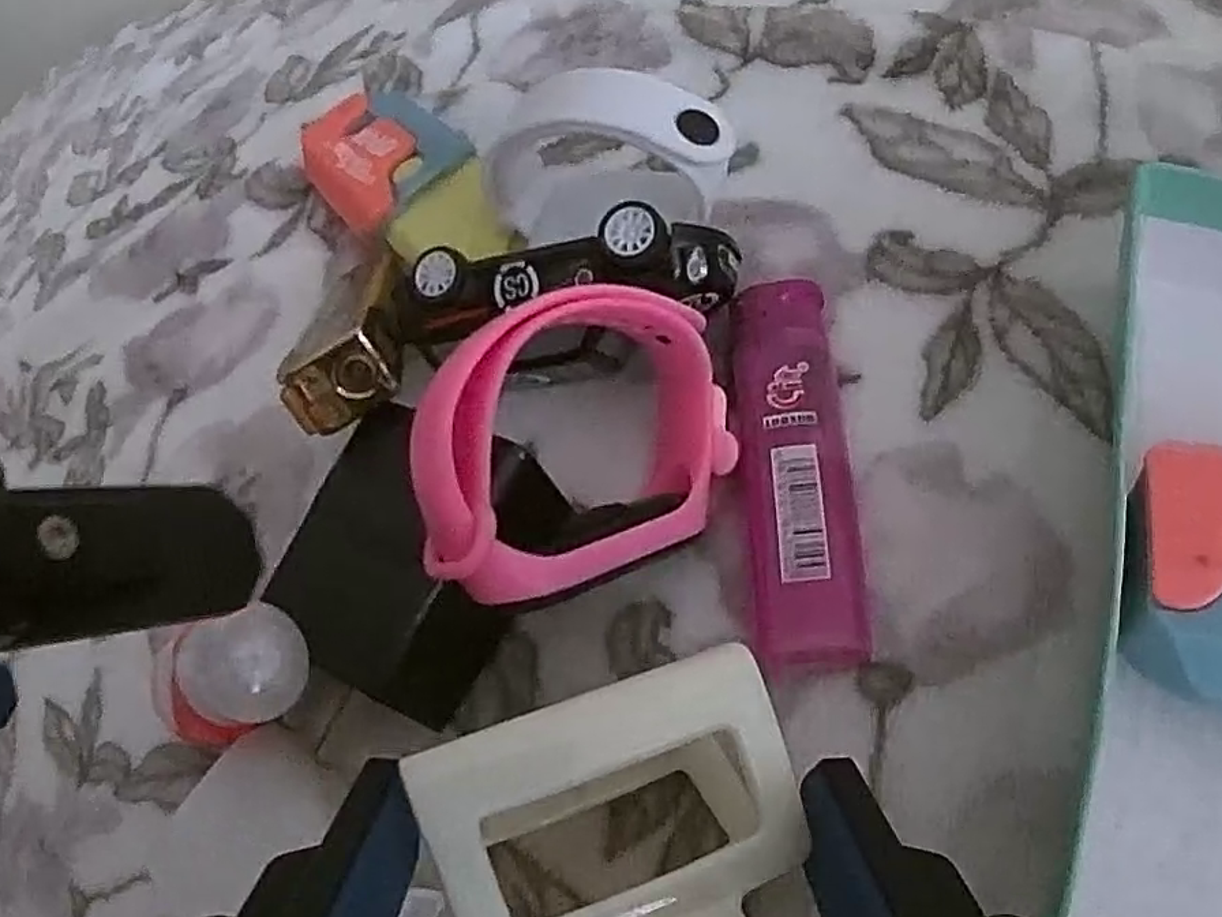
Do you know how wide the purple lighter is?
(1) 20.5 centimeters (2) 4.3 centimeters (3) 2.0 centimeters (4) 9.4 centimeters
3
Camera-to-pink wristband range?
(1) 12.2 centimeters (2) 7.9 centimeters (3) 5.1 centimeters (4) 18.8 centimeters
1
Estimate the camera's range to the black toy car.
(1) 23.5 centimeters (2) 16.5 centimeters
2
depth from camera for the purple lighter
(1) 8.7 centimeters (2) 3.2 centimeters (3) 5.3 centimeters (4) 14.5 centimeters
4
